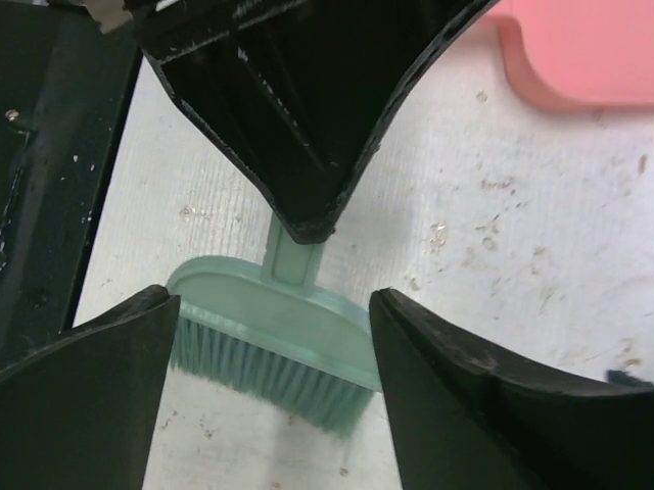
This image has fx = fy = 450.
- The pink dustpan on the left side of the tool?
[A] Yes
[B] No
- [B] No
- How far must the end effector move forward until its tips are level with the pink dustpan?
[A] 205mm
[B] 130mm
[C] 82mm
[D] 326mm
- [A] 205mm
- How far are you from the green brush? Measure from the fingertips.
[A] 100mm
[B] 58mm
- [B] 58mm
